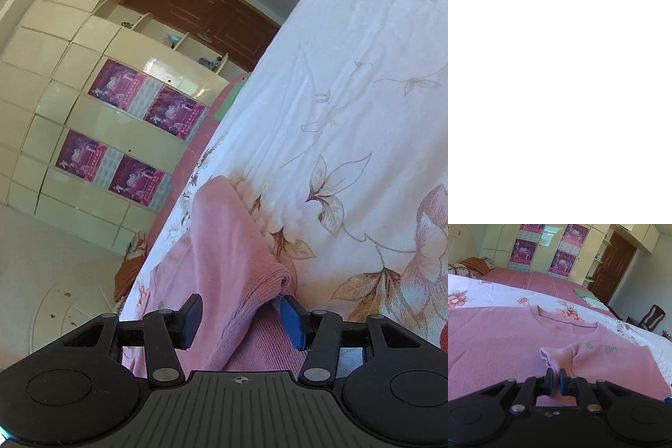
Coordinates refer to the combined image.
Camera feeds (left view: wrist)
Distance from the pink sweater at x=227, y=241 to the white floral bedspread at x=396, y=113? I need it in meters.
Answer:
~0.148 meters.
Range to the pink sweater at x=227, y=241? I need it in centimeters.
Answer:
~19.1 centimeters.
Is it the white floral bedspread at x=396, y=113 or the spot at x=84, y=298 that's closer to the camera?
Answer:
The white floral bedspread at x=396, y=113.
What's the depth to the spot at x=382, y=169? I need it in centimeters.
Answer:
~12.2 centimeters.
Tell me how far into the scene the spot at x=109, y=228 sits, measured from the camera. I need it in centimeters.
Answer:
~243.8 centimeters.
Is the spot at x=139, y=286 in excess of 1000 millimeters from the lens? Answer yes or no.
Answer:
No.
